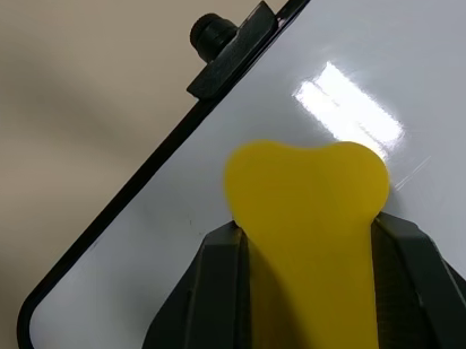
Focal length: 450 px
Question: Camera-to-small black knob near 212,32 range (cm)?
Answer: 11.6 centimetres.

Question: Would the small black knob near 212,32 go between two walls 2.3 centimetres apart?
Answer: Yep.

